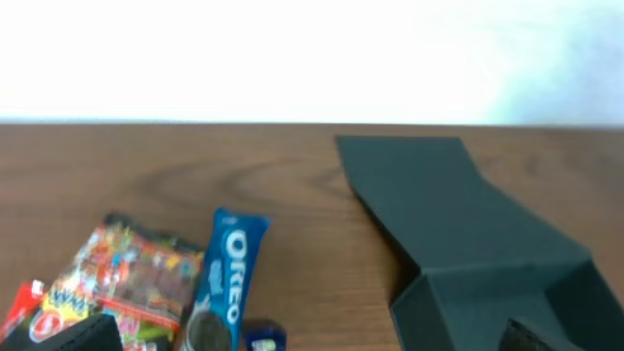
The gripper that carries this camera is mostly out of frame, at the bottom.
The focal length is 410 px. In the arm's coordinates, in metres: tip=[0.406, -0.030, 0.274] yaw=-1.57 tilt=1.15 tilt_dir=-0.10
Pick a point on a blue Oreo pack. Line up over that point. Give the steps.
Blue Oreo pack: at (208, 349)
Going straight down, the gripper lands: below the picture
Offset right in the picture ≈ -0.021 m
Offset up in the picture ≈ 0.072 m
Picture right, in the arm's axes = (cos(yaw), sin(yaw)) = (cos(-1.57), sin(-1.57)) = (0.001, -1.000)
Picture up, in the arm's axes = (-sin(yaw), cos(yaw)) = (1.000, 0.001)
Move = offset right × picture right + offset up × picture up = -0.021 × (0.001, -1.000) + 0.072 × (1.000, 0.001) = (0.072, 0.021) m
Target = tip + move = (0.406, -0.030) + (0.072, 0.021) = (0.478, -0.009) m
Distance to move = √(0.072² + 0.021²) = 0.075 m
Already lined up (within 0.02 m)? 0.075 ≥ 0.02, so no
